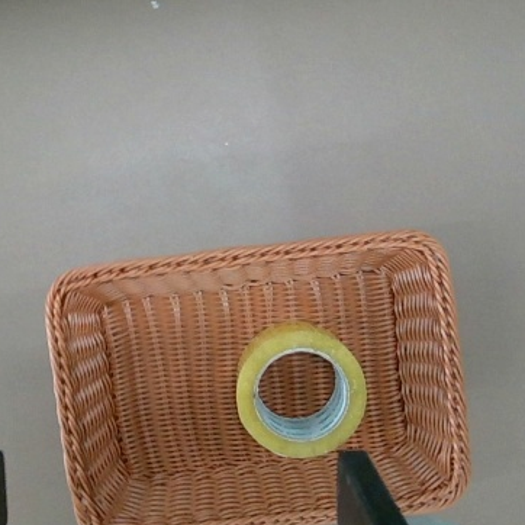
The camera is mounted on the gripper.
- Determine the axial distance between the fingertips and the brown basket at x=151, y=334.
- 36.4 centimetres
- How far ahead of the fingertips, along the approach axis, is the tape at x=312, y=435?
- 31.1 centimetres
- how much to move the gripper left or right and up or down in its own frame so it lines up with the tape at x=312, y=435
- right: 9.9 centimetres and down: 12.6 centimetres
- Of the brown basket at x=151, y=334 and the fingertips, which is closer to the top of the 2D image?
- the brown basket at x=151, y=334
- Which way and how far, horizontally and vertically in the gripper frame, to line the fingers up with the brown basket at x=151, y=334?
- left: 4.5 centimetres and down: 4.9 centimetres
